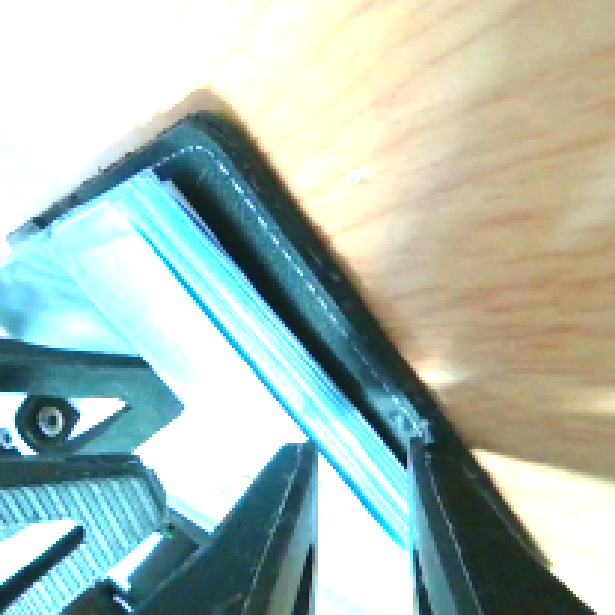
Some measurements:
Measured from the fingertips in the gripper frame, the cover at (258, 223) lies 0.6 inches to the left, 1.6 inches up and 0.2 inches forward.
